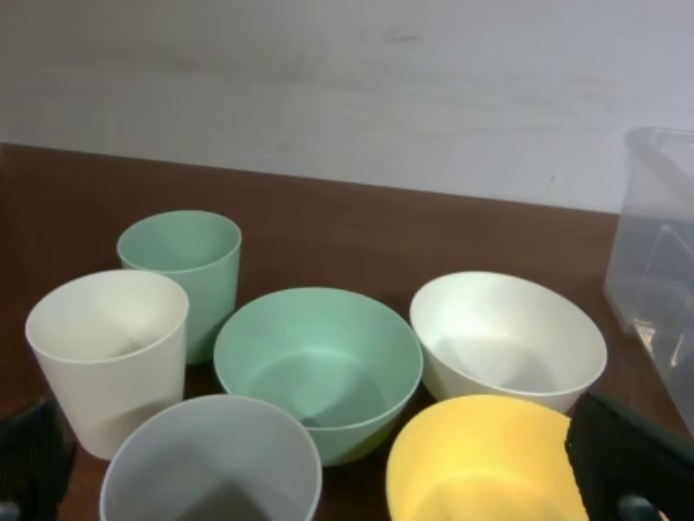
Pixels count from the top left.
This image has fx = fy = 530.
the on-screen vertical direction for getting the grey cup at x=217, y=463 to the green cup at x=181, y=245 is up
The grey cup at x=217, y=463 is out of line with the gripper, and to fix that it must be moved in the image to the right.
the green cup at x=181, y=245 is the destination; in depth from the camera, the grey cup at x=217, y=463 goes farther
